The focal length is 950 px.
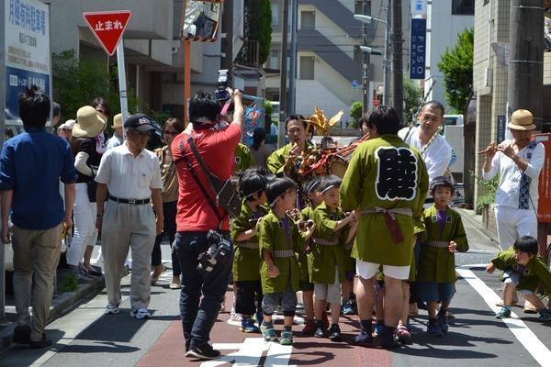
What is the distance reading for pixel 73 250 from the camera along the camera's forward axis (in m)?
10.7

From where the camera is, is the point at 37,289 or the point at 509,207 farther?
the point at 509,207

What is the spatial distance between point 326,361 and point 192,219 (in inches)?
60.7

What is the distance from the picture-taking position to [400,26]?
73.7 ft

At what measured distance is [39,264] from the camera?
776 centimetres

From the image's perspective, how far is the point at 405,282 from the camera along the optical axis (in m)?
8.55

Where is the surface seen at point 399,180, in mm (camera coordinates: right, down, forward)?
(1013, -26, 7738)

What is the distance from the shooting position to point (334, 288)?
8.35 metres

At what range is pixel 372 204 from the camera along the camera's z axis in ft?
25.6

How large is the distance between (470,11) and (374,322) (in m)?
43.4

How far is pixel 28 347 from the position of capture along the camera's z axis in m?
7.80

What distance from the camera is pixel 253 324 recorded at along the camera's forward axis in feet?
28.2

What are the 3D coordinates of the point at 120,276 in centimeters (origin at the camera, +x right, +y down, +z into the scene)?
(-152, 92, 934)

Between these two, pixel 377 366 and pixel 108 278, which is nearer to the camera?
pixel 377 366

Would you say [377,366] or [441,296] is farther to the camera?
[441,296]

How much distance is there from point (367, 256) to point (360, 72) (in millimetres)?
58794

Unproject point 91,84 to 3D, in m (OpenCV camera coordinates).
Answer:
(-3.43, -1.84, 17.70)

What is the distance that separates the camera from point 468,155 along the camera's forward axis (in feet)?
92.4

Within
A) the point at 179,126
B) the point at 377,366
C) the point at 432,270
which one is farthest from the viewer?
the point at 179,126

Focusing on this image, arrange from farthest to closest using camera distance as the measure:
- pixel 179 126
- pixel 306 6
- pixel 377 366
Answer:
pixel 306 6 → pixel 179 126 → pixel 377 366

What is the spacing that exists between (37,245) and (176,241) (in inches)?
49.3

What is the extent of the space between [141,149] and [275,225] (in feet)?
5.93

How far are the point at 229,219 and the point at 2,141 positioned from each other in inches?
85.2
